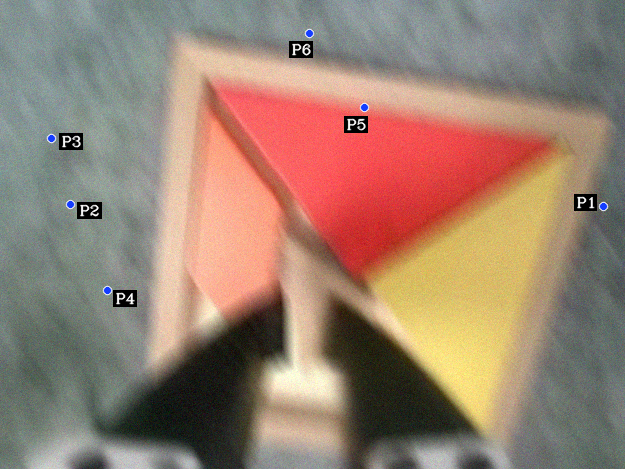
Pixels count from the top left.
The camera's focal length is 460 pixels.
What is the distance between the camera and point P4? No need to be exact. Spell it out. one hundred fifty-three millimetres
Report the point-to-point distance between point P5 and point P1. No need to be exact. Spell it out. eighty-one millimetres
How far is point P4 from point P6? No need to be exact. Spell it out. one hundred four millimetres
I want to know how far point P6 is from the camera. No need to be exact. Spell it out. one hundred thirty-one millimetres
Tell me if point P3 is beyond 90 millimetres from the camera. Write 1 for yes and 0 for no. 1
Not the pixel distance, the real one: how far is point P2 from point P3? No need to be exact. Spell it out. twenty-one millimetres
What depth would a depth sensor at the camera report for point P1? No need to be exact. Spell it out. one hundred forty-three millimetres
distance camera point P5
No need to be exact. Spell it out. one hundred twenty-nine millimetres
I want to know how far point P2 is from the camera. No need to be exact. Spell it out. one hundred forty-six millimetres
